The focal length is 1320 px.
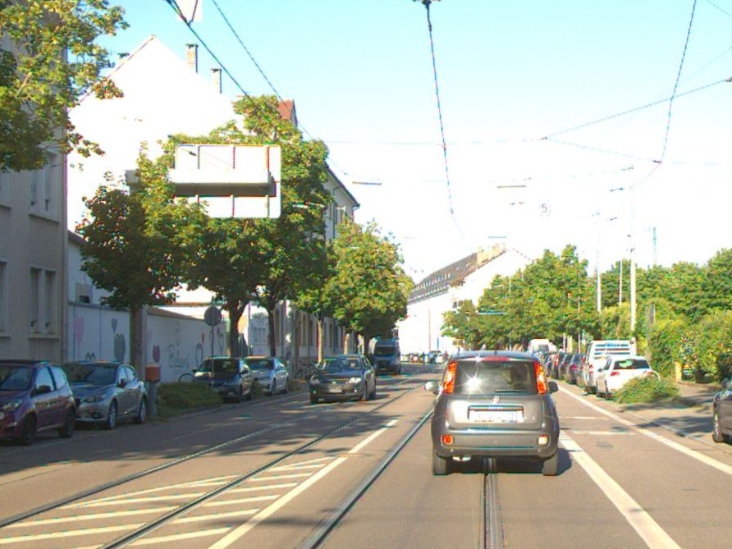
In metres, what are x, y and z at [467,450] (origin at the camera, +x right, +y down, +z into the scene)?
(1.20, 2.00, 15.68)

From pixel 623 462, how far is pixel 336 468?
412cm

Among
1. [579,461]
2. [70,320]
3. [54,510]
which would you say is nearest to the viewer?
[54,510]

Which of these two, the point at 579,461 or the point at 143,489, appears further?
the point at 579,461

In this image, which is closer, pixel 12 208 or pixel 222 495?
pixel 222 495

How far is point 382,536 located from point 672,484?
5403 mm

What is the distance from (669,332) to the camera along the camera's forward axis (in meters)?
54.8

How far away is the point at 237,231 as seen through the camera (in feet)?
155

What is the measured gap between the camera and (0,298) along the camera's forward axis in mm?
34508

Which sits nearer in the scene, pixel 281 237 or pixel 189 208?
pixel 189 208

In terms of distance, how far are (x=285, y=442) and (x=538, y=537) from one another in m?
12.4

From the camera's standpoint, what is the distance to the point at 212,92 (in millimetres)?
75941

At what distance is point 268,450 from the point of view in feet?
69.3

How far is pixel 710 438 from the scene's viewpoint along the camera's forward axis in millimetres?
23872

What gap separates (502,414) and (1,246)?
69.6 ft

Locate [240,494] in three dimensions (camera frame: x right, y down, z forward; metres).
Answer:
(-1.36, 2.30, 14.65)

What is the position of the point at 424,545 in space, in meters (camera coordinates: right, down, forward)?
(0.47, 2.08, 10.60)

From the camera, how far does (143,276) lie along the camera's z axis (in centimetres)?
3549

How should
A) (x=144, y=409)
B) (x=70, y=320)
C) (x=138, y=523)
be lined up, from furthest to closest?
(x=70, y=320)
(x=144, y=409)
(x=138, y=523)

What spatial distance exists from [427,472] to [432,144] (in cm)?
1019

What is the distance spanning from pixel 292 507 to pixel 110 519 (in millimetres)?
1748

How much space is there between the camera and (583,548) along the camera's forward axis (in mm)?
10232

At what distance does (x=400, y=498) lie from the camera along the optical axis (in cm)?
1393
